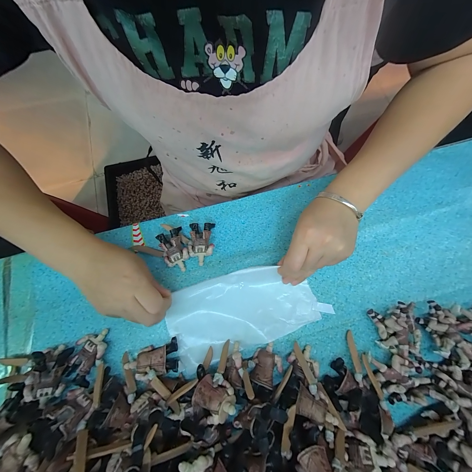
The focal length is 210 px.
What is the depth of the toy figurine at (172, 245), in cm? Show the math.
Opposite edges: (165, 224), (183, 271)
Real size ~ 7.0 cm
Size in the image = sqrt((183 - 165)**2 + (271 - 224)**2) = 50 px
Depth = focal length * real size / size in the image = 210 * 7.0 / 50 = 29.4 cm
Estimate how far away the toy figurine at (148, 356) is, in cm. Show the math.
Opposite edges: (124, 369), (178, 348)
Real size ~ 7.0 cm
Size in the image = sqrt((178 - 124)**2 + (369 - 348)**2) = 58 px
Depth = focal length * real size / size in the image = 210 * 7.0 / 58 = 25.3 cm
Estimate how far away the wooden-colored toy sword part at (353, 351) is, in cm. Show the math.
Opposite edges: (347, 330), (359, 373)
Real size ~ 5.5 cm
Size in the image = sqrt((359 - 347)**2 + (373 - 330)**2) = 45 px
Depth = focal length * real size / size in the image = 210 * 5.5 / 45 = 25.7 cm
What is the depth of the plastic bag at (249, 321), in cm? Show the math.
Opposite edges: (178, 369), (332, 306)
Real size ~ 21.5 cm
Size in the image = sqrt((332 - 178)**2 + (369 - 306)**2) = 166 px
Depth = focal length * real size / size in the image = 210 * 21.5 / 166 = 27.2 cm
